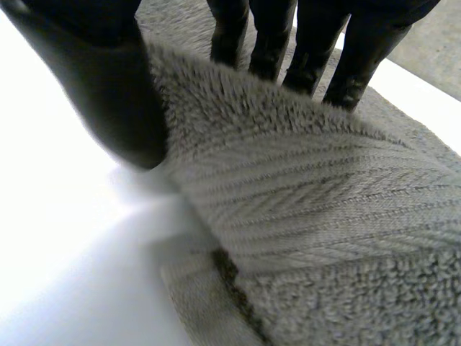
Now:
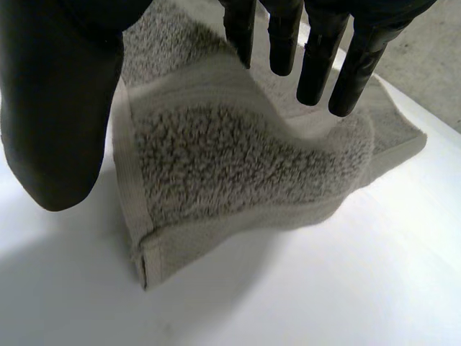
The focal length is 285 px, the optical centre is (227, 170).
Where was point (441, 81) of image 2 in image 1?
out of view
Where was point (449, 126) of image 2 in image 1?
out of view
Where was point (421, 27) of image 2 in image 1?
out of view
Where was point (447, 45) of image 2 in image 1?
out of view
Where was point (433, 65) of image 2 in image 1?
out of view
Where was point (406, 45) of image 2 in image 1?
out of view
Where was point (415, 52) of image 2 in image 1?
out of view
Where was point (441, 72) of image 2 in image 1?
out of view
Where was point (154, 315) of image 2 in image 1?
out of view
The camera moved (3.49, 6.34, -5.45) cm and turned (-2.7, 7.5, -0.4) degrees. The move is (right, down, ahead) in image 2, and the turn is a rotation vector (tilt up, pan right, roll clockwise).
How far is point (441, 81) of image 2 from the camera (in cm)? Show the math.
Match in image 1: out of view, so can't triangulate
Depth by eye ≈ 59.5 cm
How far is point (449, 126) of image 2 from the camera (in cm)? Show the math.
Match in image 1: out of view, so can't triangulate
Depth by eye ≈ 60.9 cm
